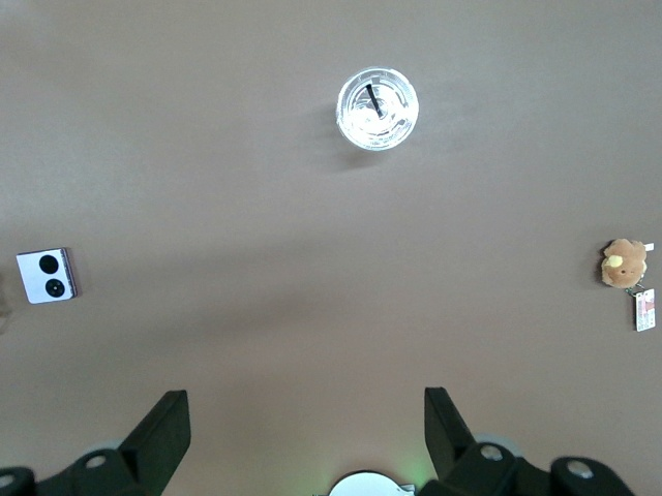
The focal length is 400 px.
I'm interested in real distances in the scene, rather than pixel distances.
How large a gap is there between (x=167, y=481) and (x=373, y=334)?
566mm

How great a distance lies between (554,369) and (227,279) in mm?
583

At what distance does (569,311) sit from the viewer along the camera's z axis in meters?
0.670

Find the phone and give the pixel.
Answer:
(46, 276)

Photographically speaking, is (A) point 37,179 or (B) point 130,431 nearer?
(A) point 37,179

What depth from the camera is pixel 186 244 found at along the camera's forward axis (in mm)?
651

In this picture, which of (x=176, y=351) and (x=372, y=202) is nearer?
(x=372, y=202)

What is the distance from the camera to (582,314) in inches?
26.40

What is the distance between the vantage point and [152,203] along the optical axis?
639mm

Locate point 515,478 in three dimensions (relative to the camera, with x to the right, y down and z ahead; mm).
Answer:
(45, 56, 97)

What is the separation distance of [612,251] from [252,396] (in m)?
0.643

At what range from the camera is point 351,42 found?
592 mm

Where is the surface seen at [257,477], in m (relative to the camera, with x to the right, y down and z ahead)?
(-0.141, 0.421, 0.732)

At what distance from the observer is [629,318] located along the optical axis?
0.672m

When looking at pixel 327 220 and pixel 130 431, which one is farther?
pixel 130 431

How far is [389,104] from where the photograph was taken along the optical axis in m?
0.483

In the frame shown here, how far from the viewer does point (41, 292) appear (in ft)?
2.133

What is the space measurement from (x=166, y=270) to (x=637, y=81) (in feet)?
2.602
